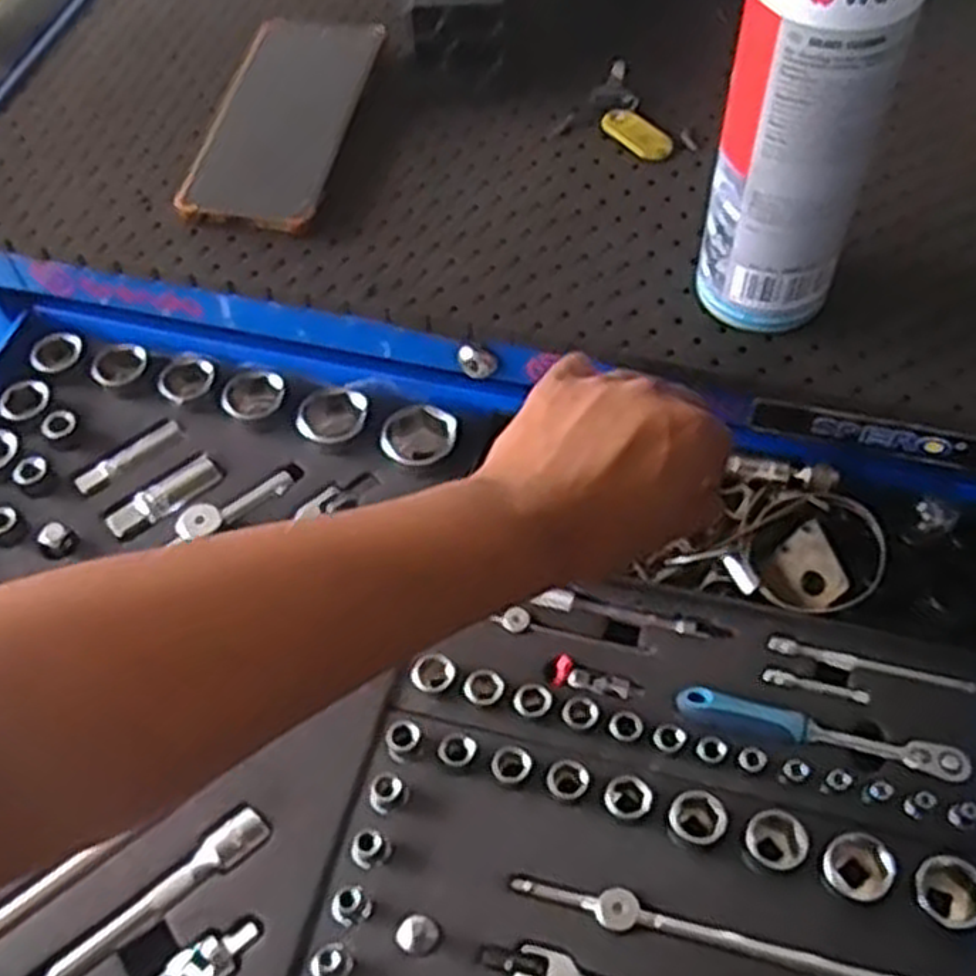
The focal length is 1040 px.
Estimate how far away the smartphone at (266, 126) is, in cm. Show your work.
Edge pixels: (318, 22), (238, 223)
Real size across the line of sight ≈ 12.4 cm
Size in pixels = √((318 − 238)² + (223 − 22)²) = 216 px
Distance from the camera = focal length × real size / size in pixels = 1040 × 12.4 / 216 = 59.7 cm
